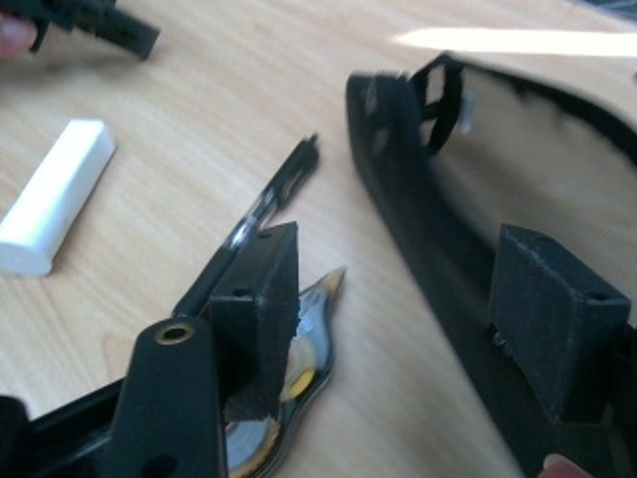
Is point <154, 122> nearer to the point the photo was taken from than the open black fabric pencil pouch near <570, 200>? Answer yes or no.
no

Tell me the distance between the camera and the pen near <261, 210>. Round it.
approximately 22 centimeters

Point <540, 42> is how far from the camera? Round it.
approximately 34 centimeters

How far is point <313, 385> from where the picture was taken? Round it.
approximately 17 centimeters

